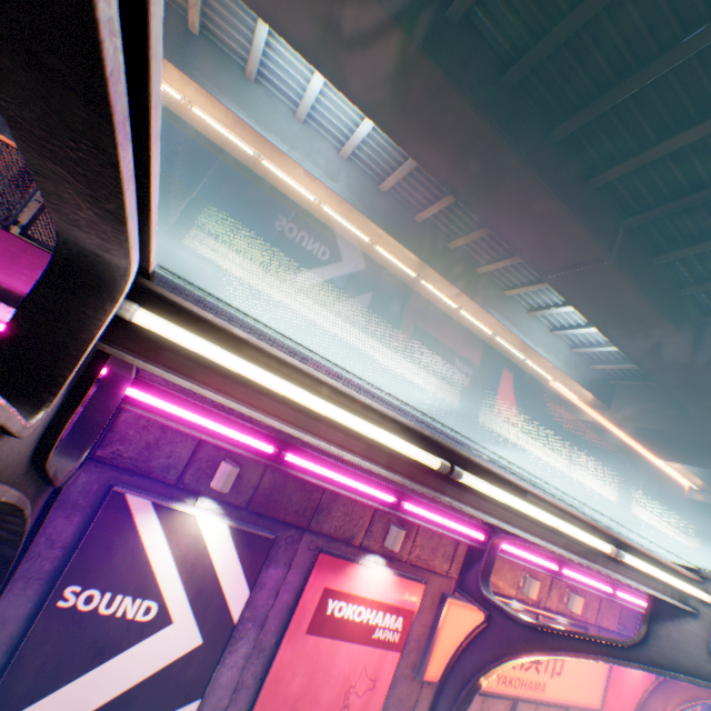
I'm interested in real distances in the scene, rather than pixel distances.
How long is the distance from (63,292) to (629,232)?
42.9ft

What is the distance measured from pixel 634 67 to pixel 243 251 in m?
24.8

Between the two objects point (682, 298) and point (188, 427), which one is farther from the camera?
point (682, 298)

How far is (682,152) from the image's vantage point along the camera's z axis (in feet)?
27.1

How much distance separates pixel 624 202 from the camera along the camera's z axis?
387 inches

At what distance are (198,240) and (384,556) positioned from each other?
24.4 meters

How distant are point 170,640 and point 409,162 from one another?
12.7m

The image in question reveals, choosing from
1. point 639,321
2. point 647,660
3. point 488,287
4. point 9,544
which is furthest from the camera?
point 488,287

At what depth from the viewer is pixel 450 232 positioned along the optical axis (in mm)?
13805

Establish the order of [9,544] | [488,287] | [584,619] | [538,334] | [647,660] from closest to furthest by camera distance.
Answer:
[9,544]
[647,660]
[584,619]
[488,287]
[538,334]

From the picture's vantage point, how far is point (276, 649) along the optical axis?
6.07 meters

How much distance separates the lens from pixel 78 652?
191 inches

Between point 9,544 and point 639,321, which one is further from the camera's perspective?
point 639,321

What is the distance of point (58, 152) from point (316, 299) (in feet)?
92.5

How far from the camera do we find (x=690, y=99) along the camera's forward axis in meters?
7.36

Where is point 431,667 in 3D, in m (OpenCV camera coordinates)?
(1.56, 6.38, 7.28)

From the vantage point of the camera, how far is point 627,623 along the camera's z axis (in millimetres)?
10875

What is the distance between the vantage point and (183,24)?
33.2ft

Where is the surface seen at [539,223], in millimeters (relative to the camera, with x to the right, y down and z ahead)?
(4974, -3561, 9617)

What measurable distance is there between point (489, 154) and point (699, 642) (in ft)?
30.2

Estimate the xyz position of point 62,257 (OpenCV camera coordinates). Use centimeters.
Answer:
(-123, -41, 150)

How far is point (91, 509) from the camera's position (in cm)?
506

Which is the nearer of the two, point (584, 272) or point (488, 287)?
point (584, 272)
